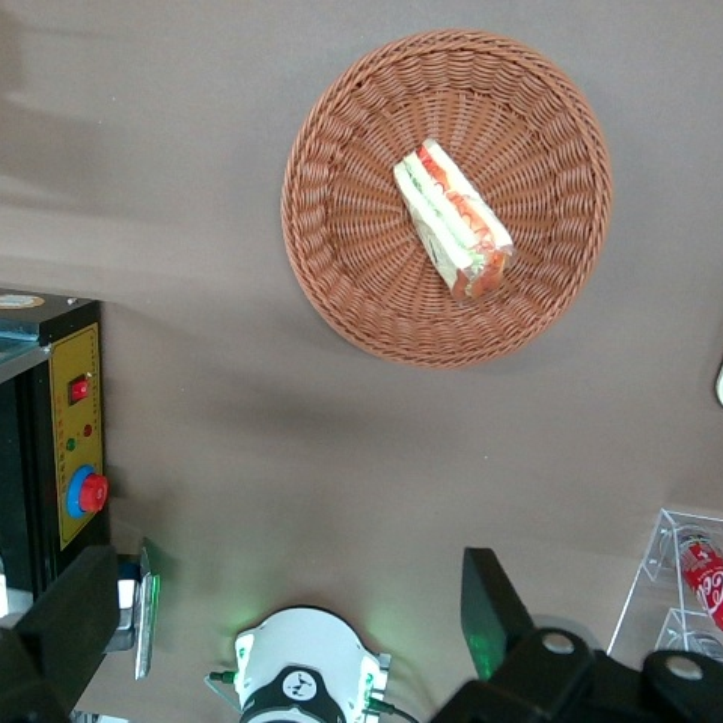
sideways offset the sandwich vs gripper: 109 mm right
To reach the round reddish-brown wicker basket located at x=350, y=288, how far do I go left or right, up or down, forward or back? 26 mm right / 62 mm up / 441 mm forward
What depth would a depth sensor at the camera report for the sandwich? 478 mm
